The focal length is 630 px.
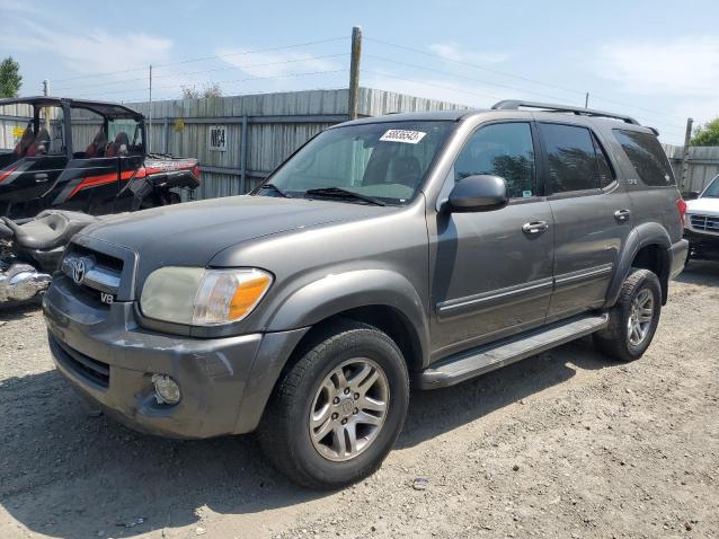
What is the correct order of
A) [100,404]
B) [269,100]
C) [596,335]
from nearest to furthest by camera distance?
[100,404]
[596,335]
[269,100]

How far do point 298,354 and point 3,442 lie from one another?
1.84 meters

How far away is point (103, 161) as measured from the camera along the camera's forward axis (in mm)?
8266

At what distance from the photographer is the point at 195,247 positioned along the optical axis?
2.79m

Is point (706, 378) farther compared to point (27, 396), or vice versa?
point (706, 378)

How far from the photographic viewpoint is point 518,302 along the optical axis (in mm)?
3936

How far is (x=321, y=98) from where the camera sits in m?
9.48

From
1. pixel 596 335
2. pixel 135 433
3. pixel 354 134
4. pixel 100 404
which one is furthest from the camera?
pixel 596 335

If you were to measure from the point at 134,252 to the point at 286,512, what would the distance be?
4.58ft

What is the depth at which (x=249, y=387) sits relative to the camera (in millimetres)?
2666

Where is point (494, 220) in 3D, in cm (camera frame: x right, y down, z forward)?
(80, -29, 370)

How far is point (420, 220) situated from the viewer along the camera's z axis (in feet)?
11.0

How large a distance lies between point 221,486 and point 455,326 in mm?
1520

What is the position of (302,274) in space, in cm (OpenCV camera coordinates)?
(-26, 2, 282)

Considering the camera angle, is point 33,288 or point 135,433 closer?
point 135,433

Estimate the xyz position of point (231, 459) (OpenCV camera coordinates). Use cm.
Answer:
(-69, 102, 335)

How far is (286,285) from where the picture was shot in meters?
2.77

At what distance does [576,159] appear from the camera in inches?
178

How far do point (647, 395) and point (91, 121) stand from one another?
7984 millimetres

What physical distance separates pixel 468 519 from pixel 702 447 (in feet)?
5.75

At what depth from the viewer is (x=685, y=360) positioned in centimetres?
540

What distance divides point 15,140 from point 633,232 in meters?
8.20

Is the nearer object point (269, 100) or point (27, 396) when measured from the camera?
point (27, 396)
